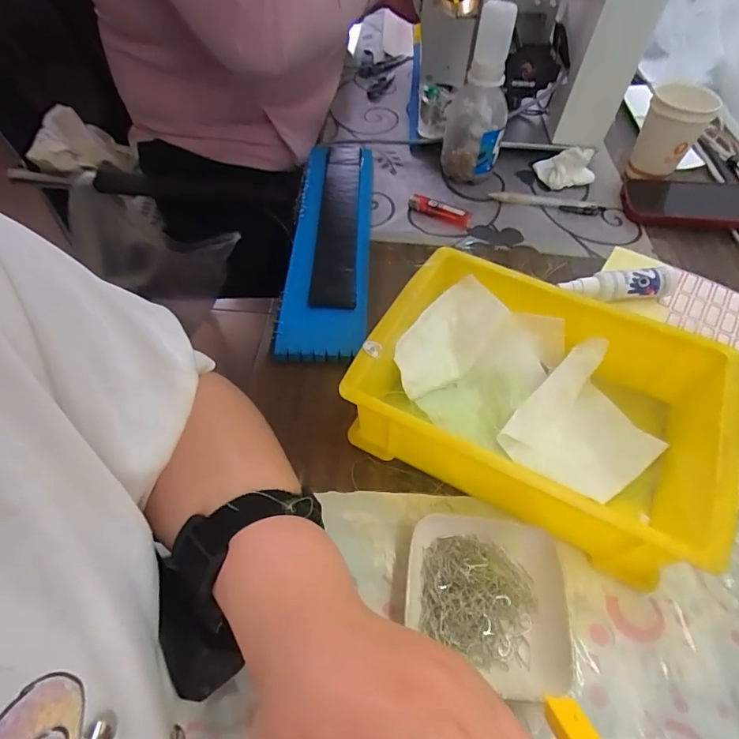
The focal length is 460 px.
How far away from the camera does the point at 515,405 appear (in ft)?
1.177

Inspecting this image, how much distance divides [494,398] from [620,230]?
329 millimetres

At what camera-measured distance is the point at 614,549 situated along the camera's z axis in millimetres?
284

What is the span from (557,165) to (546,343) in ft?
1.018

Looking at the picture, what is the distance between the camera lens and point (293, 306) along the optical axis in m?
0.425

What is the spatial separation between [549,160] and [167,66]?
488 millimetres

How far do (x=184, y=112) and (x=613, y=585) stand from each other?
27.79 inches

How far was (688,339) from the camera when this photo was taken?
34.4 centimetres

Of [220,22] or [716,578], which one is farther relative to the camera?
[220,22]

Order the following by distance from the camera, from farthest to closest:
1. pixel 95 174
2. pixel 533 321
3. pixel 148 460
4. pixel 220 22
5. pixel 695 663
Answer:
pixel 95 174, pixel 220 22, pixel 533 321, pixel 695 663, pixel 148 460

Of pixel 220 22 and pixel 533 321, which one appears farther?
pixel 220 22

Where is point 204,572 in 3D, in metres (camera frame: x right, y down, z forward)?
(-0.083, 0.102, 0.232)

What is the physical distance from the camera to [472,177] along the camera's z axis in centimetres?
56.9

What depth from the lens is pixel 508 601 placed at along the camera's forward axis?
29.0 cm

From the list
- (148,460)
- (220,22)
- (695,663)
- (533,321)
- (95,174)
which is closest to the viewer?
(148,460)

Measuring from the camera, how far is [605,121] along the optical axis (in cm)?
57.9

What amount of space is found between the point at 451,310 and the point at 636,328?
5.65 inches

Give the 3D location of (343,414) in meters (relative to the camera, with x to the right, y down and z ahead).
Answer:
(-0.021, 0.036, 0.369)

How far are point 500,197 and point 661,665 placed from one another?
0.473 meters

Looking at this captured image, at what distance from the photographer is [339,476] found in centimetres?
34.5

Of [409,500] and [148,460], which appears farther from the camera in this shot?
[409,500]

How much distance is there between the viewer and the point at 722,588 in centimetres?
30.3

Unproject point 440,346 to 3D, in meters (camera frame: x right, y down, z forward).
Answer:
(0.059, -0.019, 0.388)
